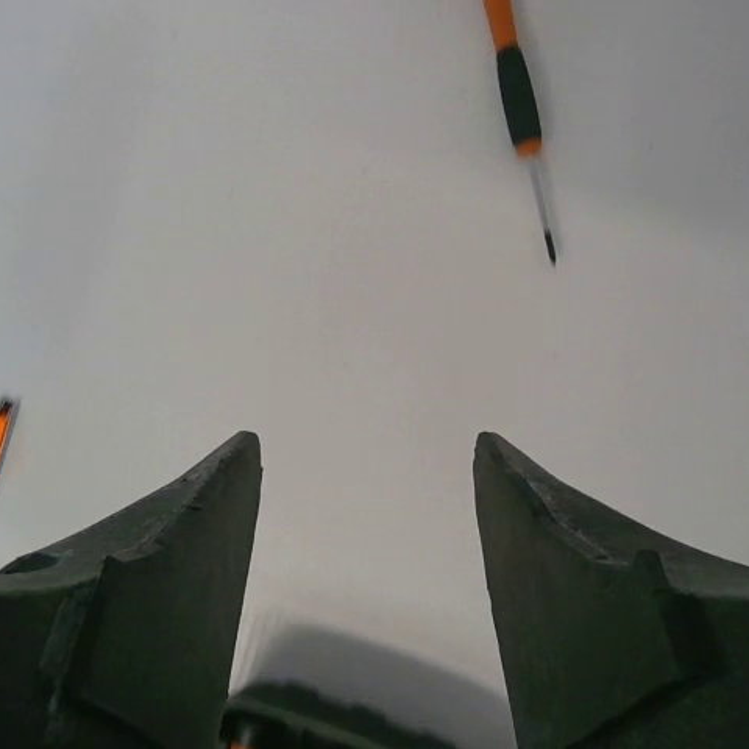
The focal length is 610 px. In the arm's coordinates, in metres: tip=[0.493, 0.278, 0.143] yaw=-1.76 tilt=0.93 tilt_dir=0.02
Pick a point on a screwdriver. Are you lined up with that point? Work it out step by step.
Screwdriver: at (512, 69)
Where the gripper would land if lowered straight down: (443, 413)
Gap right in the picture ≈ 0.032 m
Gap up in the picture ≈ 0.149 m
Picture right, in the arm's axes = (cos(yaw), sin(yaw)) = (cos(-1.76), sin(-1.76)) = (-0.188, -0.982)
Picture up, in the arm's axes = (-sin(yaw), cos(yaw)) = (0.982, -0.188)
Move = gap right × picture right + gap up × picture up = 0.032 × (-0.188, -0.982) + 0.149 × (0.982, -0.188) = (0.140, -0.059) m
Goal = tip + move = (0.493, 0.278) + (0.140, -0.059) = (0.633, 0.219) m
Length of the move = √(0.140² + (-0.059)²) = 0.152 m
Lined up (within 0.02 m)? 0.152 ≥ 0.02, so no
